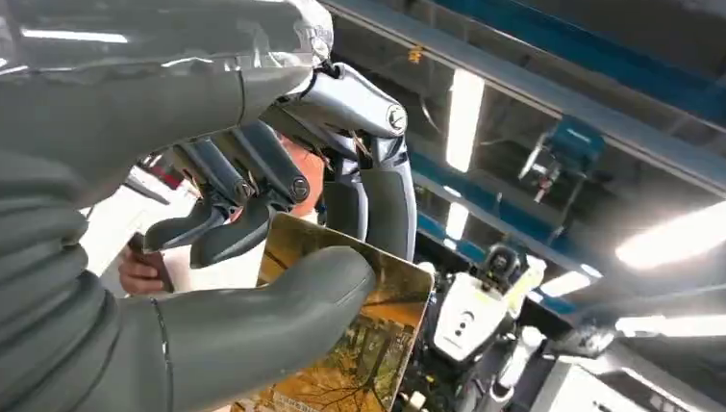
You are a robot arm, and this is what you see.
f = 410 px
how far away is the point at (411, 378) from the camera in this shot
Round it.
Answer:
Maybe 192 centimeters.
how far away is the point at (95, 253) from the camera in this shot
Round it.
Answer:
Maybe 57 centimeters.
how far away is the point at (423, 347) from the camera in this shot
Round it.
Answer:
Maybe 194 centimeters.
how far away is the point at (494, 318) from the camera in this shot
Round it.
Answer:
Maybe 184 centimeters.
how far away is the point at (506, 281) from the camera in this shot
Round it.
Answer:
Maybe 194 centimeters.
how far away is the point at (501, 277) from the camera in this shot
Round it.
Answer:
Maybe 196 centimeters.
